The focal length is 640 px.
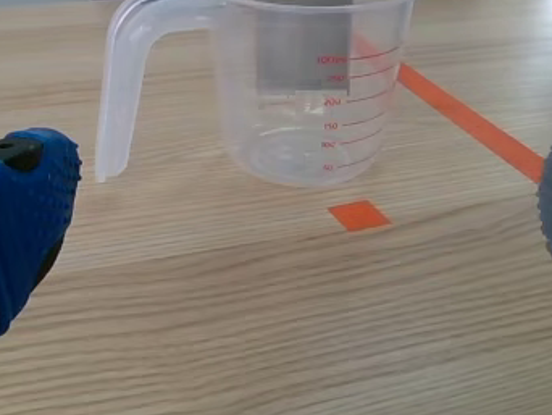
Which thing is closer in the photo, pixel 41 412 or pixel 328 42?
pixel 41 412

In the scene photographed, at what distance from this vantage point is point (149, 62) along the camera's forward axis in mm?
435

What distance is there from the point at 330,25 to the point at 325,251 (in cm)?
8.9

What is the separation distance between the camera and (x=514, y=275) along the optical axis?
9.74 inches

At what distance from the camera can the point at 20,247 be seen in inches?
3.89

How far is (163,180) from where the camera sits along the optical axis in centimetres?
29.9

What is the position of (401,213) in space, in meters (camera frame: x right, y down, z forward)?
(0.054, 0.003, 0.281)

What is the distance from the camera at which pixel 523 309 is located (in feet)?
0.759

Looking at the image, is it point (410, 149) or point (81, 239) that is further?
point (410, 149)

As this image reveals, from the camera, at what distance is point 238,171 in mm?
308

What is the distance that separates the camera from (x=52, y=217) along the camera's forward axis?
10.8 centimetres

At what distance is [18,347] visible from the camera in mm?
205

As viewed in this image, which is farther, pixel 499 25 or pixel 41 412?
pixel 499 25

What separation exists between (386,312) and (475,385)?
0.128 ft

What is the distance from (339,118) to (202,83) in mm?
156

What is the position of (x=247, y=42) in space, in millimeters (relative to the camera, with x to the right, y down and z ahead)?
(-12, -67, 256)

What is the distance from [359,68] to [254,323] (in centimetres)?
11.3

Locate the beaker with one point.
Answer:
[312, 78]
